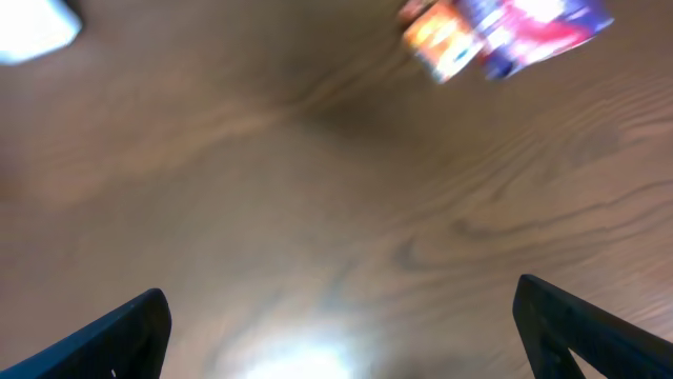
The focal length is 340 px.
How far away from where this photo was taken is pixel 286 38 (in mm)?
420

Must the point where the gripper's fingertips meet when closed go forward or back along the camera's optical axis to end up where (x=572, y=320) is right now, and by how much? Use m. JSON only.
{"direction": "back", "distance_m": 0.023}

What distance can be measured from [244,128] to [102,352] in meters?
0.35

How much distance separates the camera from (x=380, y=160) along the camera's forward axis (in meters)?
0.40

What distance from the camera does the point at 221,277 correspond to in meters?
0.37

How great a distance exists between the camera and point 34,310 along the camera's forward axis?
36.3cm

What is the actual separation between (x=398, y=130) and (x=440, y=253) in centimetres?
14.9

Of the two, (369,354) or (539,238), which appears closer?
(369,354)

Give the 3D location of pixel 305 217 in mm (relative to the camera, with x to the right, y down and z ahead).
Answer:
(-31, 33, 384)

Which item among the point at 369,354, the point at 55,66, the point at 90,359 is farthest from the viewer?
the point at 55,66

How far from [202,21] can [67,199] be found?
263 mm

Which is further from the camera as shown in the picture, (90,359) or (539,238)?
(539,238)

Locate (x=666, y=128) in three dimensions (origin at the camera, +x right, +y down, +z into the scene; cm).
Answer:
(40.2, -7.1, 40.9)

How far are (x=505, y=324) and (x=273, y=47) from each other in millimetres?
416

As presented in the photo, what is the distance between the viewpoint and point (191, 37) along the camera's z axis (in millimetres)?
418

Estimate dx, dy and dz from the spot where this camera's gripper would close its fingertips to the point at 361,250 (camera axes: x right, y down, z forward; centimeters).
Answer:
(3.1, 3.4, 28.4)

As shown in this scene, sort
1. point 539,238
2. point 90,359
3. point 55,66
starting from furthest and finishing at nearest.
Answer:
point 55,66, point 539,238, point 90,359

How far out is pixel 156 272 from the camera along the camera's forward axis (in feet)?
1.22

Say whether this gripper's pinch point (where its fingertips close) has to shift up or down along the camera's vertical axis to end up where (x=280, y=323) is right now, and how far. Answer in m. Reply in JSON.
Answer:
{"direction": "down", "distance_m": 0.110}

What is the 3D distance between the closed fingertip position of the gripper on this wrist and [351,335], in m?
0.30

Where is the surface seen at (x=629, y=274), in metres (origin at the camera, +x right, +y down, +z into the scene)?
(0.332, 0.097, 0.379)

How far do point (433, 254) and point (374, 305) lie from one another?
86 mm

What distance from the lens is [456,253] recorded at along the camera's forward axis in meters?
0.38

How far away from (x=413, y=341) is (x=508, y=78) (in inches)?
12.97

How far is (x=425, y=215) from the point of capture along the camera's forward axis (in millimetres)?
386

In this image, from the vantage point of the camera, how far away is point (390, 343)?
363mm
